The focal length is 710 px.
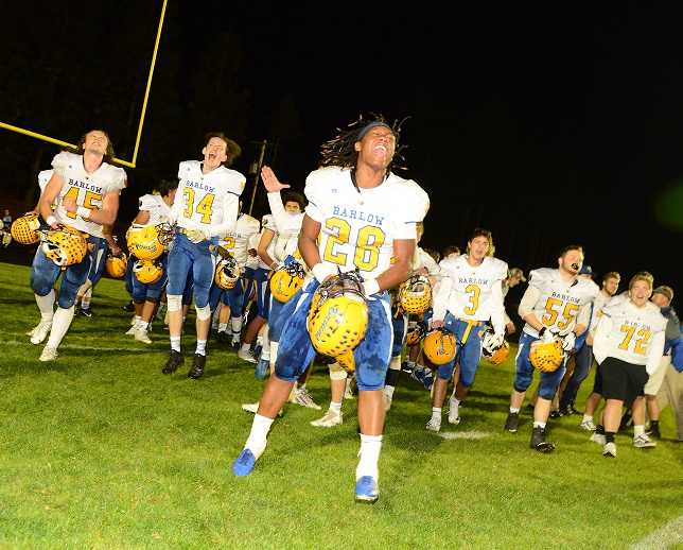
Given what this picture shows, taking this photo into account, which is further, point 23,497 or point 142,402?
point 142,402

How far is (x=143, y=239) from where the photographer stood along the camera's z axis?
7109 mm

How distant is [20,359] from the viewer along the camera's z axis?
5965mm

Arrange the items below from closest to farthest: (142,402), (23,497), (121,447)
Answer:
(23,497)
(121,447)
(142,402)

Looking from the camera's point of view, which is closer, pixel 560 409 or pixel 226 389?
pixel 226 389

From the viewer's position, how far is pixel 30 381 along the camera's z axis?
5.28 m

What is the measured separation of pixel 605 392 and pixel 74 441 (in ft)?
16.6

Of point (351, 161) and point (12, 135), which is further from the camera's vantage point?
point (12, 135)

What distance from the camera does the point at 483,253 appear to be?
7043mm

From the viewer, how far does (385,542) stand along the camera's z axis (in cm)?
336

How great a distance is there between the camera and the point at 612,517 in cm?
468

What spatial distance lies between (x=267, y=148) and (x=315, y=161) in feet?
26.9

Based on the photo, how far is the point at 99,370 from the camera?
6.20 m

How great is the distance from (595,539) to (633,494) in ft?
5.48

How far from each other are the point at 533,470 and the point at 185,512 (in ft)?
10.9

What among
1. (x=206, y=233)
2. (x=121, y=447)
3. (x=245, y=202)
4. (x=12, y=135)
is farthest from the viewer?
(x=245, y=202)

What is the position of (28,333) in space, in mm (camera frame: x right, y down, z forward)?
(-3202, 601, 7215)

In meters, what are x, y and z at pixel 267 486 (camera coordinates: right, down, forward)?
(-0.40, 1.15, 3.85)

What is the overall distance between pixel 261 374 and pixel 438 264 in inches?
85.8

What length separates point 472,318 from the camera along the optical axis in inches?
274

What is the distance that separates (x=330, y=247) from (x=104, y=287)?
12240 millimetres

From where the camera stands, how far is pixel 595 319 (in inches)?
345

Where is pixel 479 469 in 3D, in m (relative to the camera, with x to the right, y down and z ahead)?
(1.04, 1.46, 5.29)
